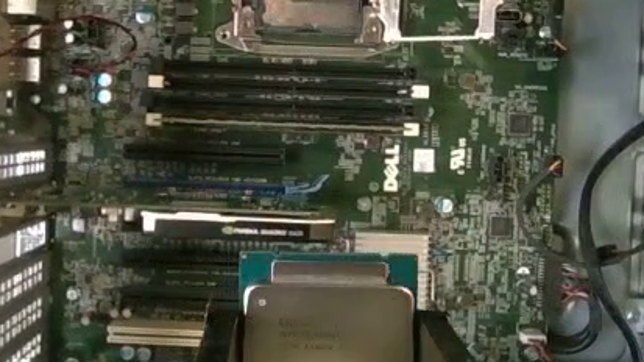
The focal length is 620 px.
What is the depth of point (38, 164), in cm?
33.3
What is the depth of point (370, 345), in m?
0.155
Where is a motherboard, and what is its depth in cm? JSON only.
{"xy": [307, 50], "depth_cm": 34.7}
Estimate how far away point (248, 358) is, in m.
0.157
